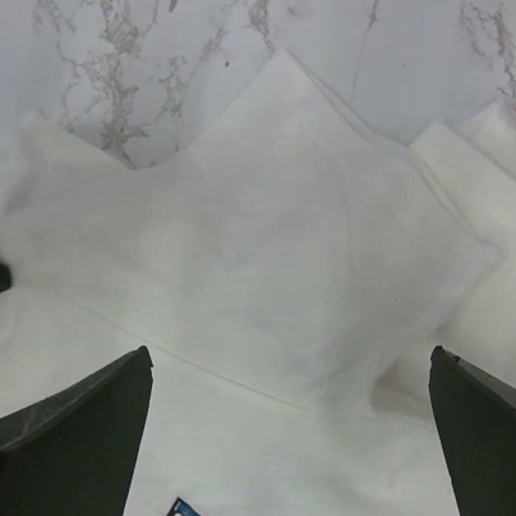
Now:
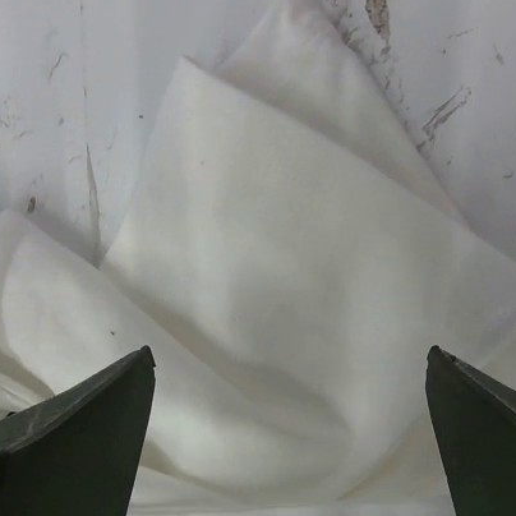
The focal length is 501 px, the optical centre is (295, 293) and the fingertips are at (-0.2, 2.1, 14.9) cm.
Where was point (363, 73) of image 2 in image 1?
out of view
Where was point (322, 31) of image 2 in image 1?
[511, 126]
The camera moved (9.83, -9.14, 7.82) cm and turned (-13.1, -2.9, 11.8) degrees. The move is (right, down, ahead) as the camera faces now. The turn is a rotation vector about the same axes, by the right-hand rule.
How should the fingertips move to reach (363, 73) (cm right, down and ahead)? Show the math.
Same point in image 1: out of view, so can't triangulate
Estimated depth ≈ 16.7 cm
Right of the camera = (x − centre x) × depth / focal length = (363 − 295) × 16.7 / 501 = 2.3 cm
Down from the camera = (y − centre y) × depth / focal length = (73 − 293) × 16.7 / 501 = -7.3 cm
From the fingertips = (right, down, depth) − fingertips = (2.3, -7.3, 16.7) − (-0.2, 2.1, 14.9) = (2.5, -9.4, 1.8) cm
Between the fingers? no
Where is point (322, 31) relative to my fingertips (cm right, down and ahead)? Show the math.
Same point in image 1: (511, 126)
Lens distortion: small
With the camera's turn undone = (511, 126) rotated by (13.1, 2.9, -11.8) degrees = (513, -72)
Shift in x = 513 − 322 = 191 px
Pixels from centre = 513 − 295 = 218 px
Depth = (focal length × move right − pixels from centre × move ahead) / shift = (501 × 9.83 − 218 × 7.82) / 191 = (4924.83 − 1704.76) / 191 = 3220.07 / 191 = 16.9 cm
Right of the camera = (x − centre x) × depth / focal length = (322 − 295) × 16.9 / 501 = 0.9 cm
Down from the camera = (y − centre y) × depth / focal length = (31 − 293) × 16.9 / 501 = -8.8 cm
From the fingertips = (right, down, depth) − fingertips = (0.9, -8.8, 16.9) − (-0.2, 2.1, 14.9) = (1.1, -10.9, 2.0) cm
Between the fingers? no
